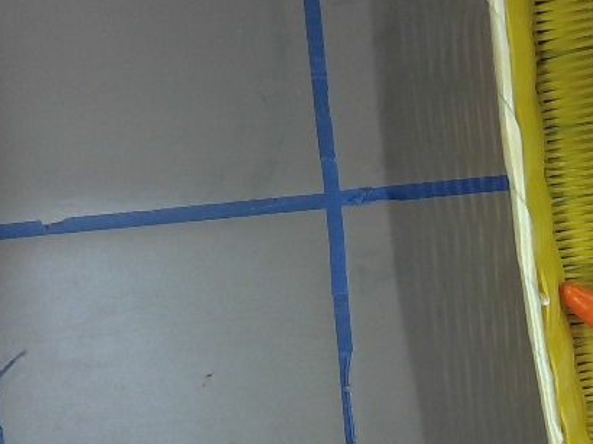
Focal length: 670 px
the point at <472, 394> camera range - 17.1in
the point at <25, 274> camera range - 17.7in
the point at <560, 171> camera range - 16.2in
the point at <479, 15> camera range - 16.3in
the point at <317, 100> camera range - 16.8in
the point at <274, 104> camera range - 16.8in
